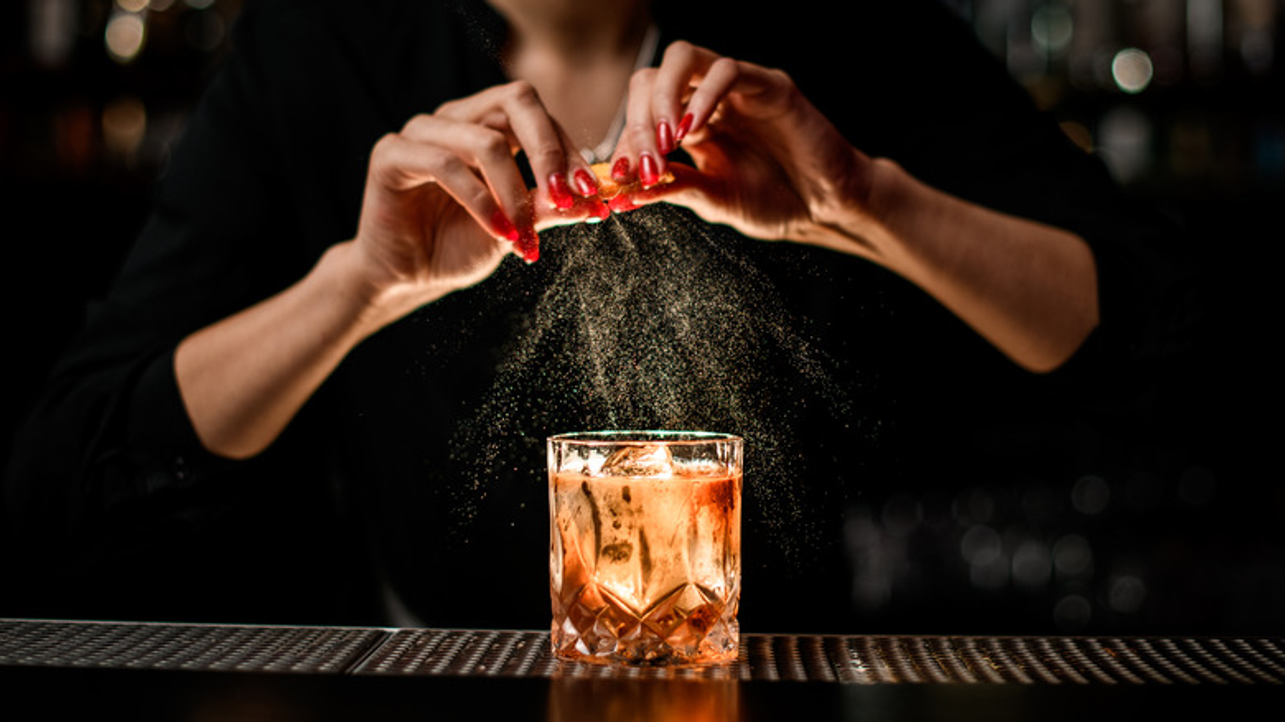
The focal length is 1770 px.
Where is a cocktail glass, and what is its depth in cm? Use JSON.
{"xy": [644, 546], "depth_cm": 73.2}
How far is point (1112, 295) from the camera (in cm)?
102.4
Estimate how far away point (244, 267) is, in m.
1.097
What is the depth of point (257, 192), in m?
1.090
